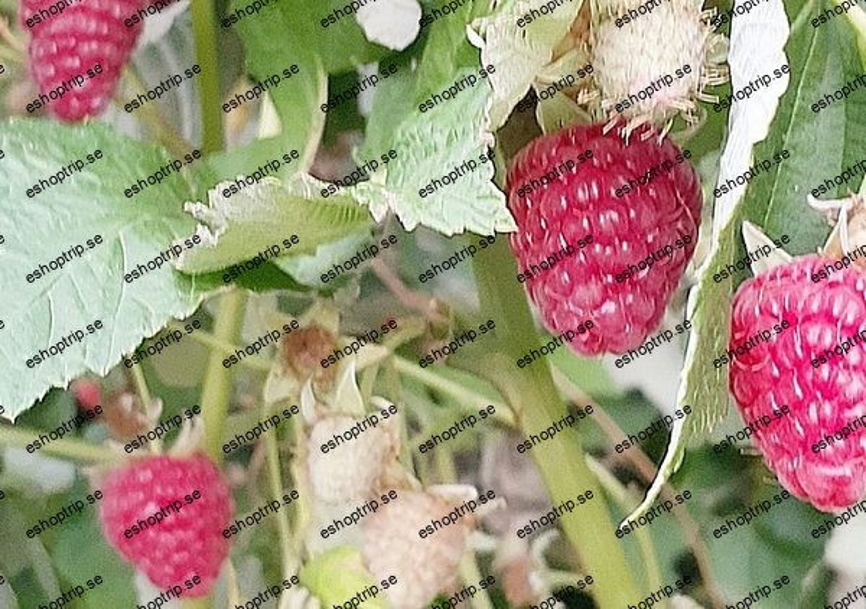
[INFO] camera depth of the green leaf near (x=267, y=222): 215 millimeters.
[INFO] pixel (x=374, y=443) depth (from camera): 269 millimeters.
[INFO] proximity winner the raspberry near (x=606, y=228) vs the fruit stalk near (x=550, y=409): The raspberry.
